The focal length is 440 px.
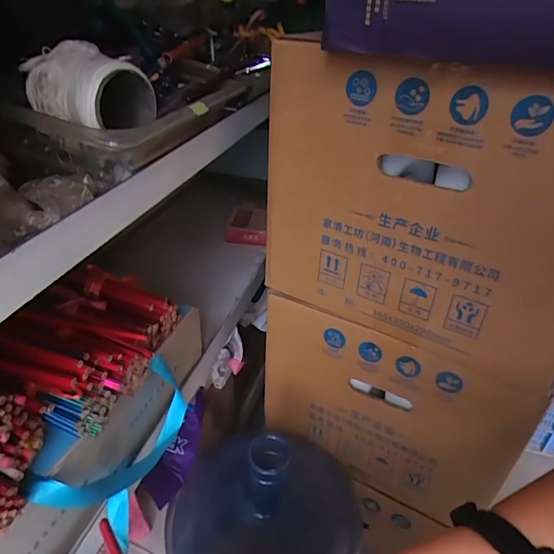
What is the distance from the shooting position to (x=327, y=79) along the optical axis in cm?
41.9

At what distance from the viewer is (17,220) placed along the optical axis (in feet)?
1.002

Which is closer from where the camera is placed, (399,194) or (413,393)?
(399,194)

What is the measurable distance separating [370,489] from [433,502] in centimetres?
10.2

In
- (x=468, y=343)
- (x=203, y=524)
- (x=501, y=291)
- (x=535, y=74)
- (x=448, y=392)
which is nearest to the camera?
(x=535, y=74)

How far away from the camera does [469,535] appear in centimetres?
27.1

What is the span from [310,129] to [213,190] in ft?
1.865

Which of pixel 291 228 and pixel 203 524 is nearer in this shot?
pixel 291 228

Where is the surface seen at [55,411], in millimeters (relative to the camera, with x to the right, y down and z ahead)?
(-195, 119, 385)

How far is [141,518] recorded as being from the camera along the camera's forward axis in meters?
0.738

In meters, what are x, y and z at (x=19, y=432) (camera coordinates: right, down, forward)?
(-0.215, 0.130, 0.364)

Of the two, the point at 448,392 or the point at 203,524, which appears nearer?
the point at 448,392

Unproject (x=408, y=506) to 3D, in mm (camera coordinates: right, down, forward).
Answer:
(197, 345, 656)

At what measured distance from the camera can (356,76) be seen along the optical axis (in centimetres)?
41.0

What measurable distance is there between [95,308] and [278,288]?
0.754 feet

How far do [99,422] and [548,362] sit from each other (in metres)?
0.439

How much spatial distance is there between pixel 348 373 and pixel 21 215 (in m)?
0.434

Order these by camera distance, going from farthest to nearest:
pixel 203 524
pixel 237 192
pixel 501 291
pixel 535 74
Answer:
1. pixel 237 192
2. pixel 203 524
3. pixel 501 291
4. pixel 535 74

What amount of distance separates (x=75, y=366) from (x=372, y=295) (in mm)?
322

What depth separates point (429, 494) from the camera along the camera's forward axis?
612mm

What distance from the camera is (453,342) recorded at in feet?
1.581

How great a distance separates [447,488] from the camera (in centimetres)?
58.7

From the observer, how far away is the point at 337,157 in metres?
0.457
